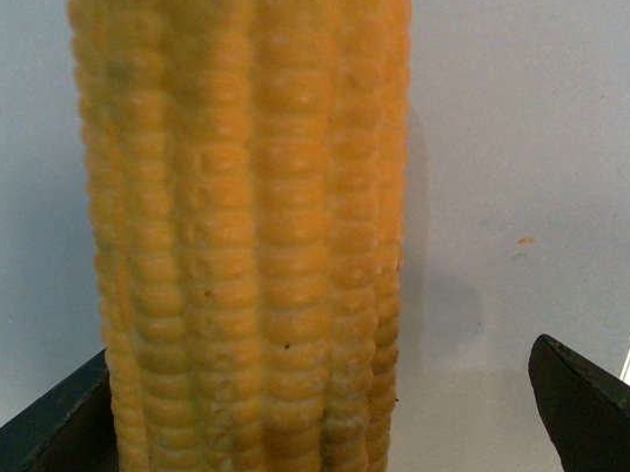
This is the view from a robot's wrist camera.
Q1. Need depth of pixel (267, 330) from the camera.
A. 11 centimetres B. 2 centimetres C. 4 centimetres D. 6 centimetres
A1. D.

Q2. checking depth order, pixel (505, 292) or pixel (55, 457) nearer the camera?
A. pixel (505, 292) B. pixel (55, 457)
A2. B.

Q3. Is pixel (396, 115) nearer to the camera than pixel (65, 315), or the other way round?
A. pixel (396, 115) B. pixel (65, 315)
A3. A.

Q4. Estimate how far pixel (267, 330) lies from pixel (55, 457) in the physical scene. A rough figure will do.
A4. 4 centimetres

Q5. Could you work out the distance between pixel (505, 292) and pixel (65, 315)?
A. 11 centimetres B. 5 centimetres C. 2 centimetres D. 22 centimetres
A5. A.

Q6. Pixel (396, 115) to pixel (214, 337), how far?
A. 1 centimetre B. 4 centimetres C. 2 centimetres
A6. B.

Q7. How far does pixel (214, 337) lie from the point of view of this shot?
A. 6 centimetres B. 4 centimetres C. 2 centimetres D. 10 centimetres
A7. A.

